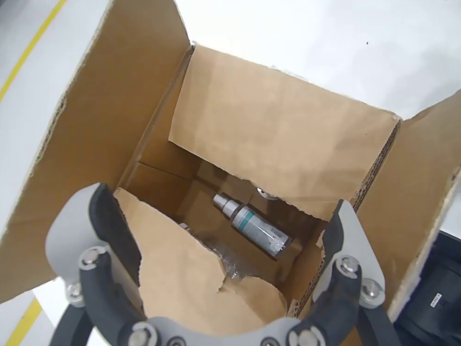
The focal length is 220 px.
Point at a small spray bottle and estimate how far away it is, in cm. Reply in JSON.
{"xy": [256, 227], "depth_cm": 33.5}
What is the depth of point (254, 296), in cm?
21.1
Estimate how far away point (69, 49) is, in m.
1.411
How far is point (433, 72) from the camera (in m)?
0.322
